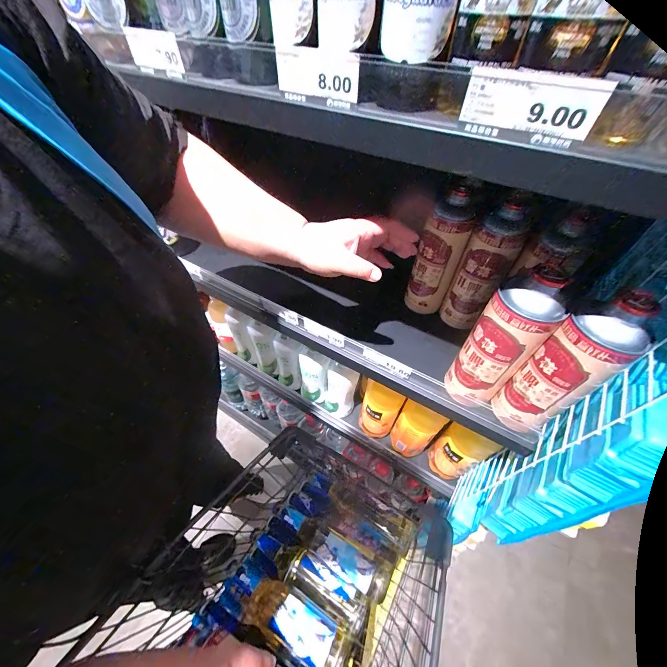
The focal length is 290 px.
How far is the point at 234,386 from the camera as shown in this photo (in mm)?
1134

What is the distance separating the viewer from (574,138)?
209mm

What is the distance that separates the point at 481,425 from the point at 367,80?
486 millimetres

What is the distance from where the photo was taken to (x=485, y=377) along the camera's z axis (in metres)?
0.418

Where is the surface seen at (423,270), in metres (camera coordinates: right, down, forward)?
(0.172, -0.121, 0.549)

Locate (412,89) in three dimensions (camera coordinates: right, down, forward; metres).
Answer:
(0.068, -0.209, 0.247)

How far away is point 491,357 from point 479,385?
2.58 inches

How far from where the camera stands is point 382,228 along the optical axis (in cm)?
36.6

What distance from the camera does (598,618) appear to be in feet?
3.025

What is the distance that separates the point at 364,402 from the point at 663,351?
1.696 ft

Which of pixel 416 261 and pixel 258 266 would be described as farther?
pixel 258 266

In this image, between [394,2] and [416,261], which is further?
[416,261]

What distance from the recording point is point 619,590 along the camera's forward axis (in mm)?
922

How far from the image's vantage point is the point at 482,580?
1.018 meters

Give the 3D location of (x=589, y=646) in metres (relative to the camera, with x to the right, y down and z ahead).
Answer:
(0.802, 0.982, 0.901)

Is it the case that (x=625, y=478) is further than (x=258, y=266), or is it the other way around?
(x=258, y=266)

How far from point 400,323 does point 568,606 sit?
1.189 m

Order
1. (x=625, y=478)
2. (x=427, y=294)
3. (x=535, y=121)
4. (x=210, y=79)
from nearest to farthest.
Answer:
(x=535, y=121), (x=625, y=478), (x=210, y=79), (x=427, y=294)

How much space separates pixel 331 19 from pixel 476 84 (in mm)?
137

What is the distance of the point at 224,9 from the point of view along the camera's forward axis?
29.5 cm

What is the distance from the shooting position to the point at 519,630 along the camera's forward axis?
3.143 feet

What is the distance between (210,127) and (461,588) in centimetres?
144.8

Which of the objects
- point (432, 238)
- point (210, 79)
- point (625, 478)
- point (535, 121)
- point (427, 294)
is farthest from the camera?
point (427, 294)
